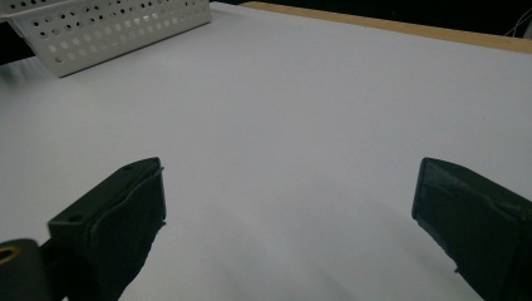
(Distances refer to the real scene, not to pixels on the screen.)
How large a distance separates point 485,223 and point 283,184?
0.376 ft

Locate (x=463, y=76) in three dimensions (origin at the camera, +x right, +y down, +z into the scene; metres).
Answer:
(0.181, -0.068, 0.248)

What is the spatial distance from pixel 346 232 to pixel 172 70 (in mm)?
290

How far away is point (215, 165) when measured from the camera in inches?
7.65

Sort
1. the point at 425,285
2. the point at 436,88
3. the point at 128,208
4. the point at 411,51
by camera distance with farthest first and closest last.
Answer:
the point at 411,51, the point at 436,88, the point at 425,285, the point at 128,208

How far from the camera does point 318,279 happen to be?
0.410ft

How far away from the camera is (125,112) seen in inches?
10.69

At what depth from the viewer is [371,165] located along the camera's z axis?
0.17m

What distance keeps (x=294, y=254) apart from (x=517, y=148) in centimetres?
15.8

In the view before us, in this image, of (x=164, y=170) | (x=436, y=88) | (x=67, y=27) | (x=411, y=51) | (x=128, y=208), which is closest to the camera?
(x=128, y=208)

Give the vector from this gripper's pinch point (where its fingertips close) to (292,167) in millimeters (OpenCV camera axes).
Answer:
(10, 5, 71)

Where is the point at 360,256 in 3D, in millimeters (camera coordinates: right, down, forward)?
(46, 51, 130)

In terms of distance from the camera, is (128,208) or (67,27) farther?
(67,27)

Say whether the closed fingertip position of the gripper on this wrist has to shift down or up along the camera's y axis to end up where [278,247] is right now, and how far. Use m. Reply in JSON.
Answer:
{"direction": "down", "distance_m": 0.043}

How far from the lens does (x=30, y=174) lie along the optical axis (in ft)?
0.69

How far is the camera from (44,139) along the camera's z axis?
25.0 cm

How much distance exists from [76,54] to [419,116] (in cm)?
42.4

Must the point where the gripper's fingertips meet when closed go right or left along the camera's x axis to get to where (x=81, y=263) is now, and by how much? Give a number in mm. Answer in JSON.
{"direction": "left", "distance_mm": 48}

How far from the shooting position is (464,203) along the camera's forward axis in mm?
70

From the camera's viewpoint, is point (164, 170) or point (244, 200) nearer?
point (244, 200)

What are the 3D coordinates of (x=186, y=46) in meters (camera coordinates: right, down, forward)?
(-0.118, -0.156, 0.405)

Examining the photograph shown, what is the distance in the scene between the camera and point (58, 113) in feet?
0.94

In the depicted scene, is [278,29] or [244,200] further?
[278,29]

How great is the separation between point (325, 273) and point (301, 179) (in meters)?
0.06

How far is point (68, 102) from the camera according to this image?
304mm

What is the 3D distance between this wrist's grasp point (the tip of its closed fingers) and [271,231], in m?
0.05

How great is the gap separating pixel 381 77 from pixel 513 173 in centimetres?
14.0
